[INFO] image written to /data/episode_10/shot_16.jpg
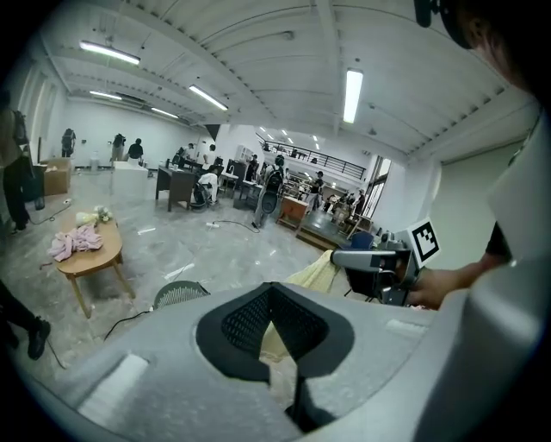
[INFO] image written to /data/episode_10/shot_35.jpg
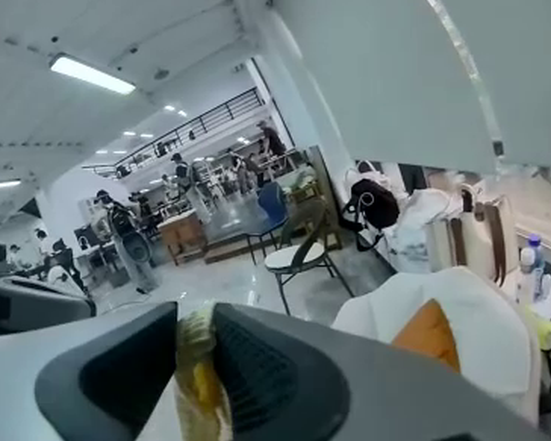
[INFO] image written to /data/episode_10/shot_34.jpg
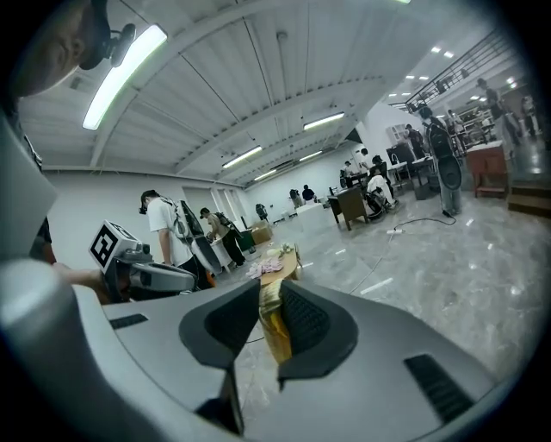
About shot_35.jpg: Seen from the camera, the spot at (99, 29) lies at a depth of one hundred twenty-seven centimetres.
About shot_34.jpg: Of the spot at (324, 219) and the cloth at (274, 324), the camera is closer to the cloth at (274, 324).
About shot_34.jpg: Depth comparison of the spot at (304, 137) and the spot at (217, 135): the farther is the spot at (304, 137).
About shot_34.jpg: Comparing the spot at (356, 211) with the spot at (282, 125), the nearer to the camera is the spot at (356, 211).
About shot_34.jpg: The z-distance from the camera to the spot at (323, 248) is two hundred twenty-two centimetres.
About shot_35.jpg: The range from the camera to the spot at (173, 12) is one hundred sixty-six centimetres.
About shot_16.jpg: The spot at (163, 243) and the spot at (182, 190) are one hundred twenty-four centimetres apart.
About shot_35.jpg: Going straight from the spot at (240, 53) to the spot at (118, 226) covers three hundred seven centimetres.
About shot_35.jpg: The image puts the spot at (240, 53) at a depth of two hundred eighty-eight centimetres.
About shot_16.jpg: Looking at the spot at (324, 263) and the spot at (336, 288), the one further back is the spot at (336, 288).
